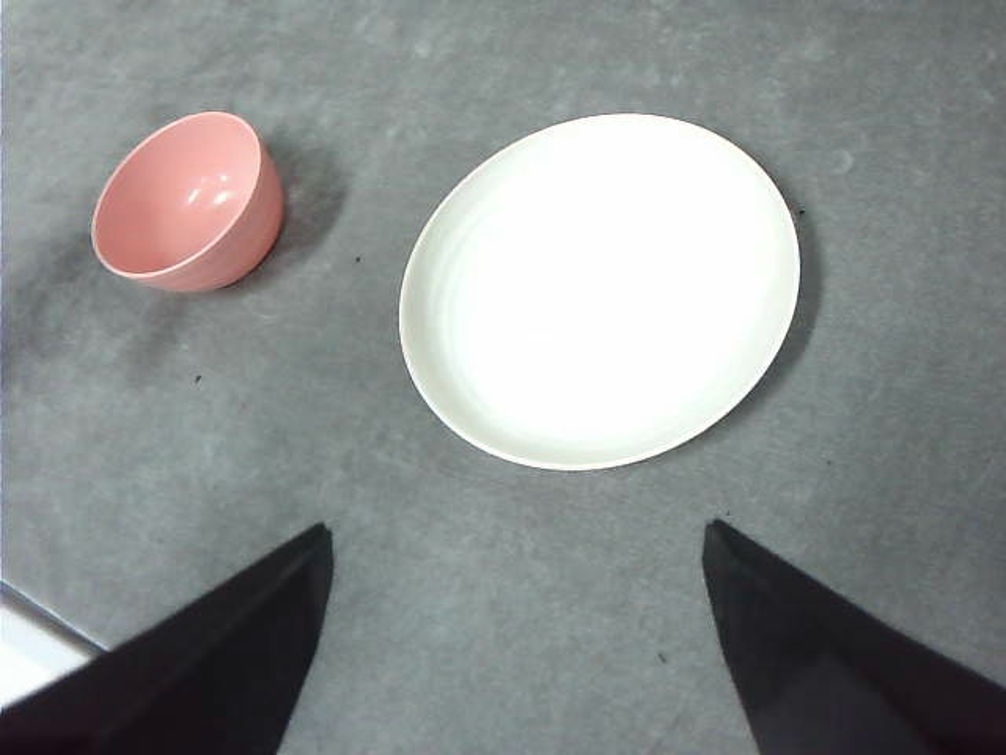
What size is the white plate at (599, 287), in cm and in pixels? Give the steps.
Actual span ~ 20.1 cm
Edges: (415, 384), (783, 199)
Span in pixels = sqrt((783 - 415)**2 + (384 - 199)**2) = 412 px
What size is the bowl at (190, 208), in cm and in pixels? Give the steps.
Actual span ~ 11.8 cm
Edges: (106, 266), (269, 157)
Span in pixels = sqrt((269 - 106)**2 + (266 - 157)**2) = 196 px
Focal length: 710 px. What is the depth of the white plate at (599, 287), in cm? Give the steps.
Distance from the camera = focal length * actual span / span in pixels = 710 * 20.1 / 412 = 34.6 cm
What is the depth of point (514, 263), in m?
0.392
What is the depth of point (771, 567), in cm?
10.1
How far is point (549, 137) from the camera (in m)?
0.403
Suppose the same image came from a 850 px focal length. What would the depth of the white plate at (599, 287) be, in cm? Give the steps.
Distance from the camera = focal length * actual span / span in pixels = 850 * 20.1 / 412 = 41.5 cm
